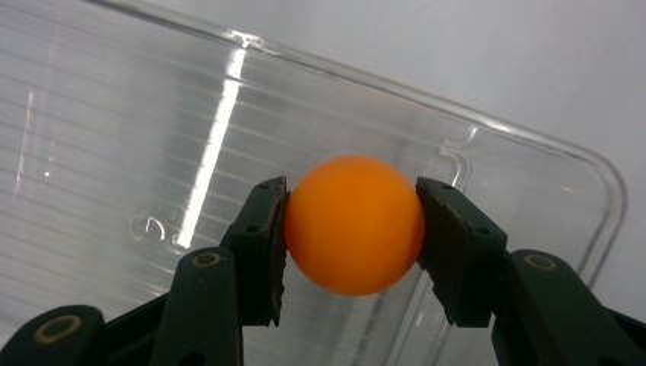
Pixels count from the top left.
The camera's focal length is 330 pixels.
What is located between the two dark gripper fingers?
An orange ball.
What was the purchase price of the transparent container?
The photo cannot show its price.
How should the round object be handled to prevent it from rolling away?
Grip it gently on opposite sides.
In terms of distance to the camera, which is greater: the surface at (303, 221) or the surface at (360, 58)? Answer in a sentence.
In terms of distance to the camera, between the surface at (303, 221) and the surface at (360, 58) the larger belongs to the surface at (360, 58).
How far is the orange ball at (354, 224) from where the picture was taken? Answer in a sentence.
In camera coordinates, the orange ball at (354, 224) has a depth of 7.9cm.
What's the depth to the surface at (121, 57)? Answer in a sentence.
The distance between the lens and the surface at (121, 57) is 14.0cm.
